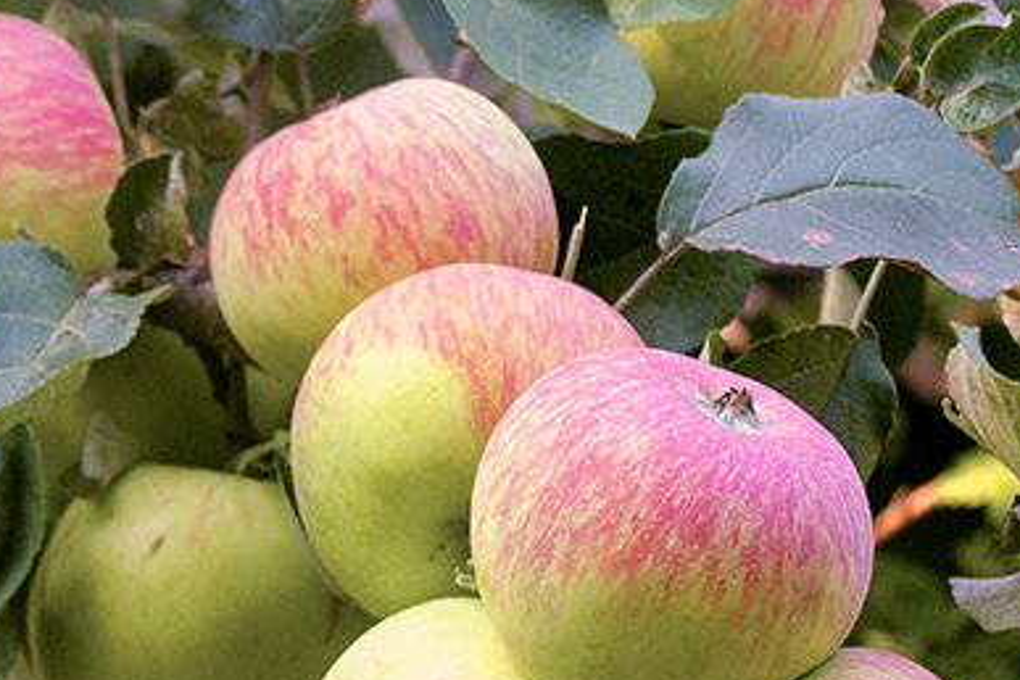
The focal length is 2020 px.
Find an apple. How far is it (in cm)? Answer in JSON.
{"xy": [668, 538], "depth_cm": 36.2}
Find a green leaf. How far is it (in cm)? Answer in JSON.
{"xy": [852, 193], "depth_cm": 44.0}
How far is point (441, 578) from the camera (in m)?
0.438
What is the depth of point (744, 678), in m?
0.375
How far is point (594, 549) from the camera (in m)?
0.366
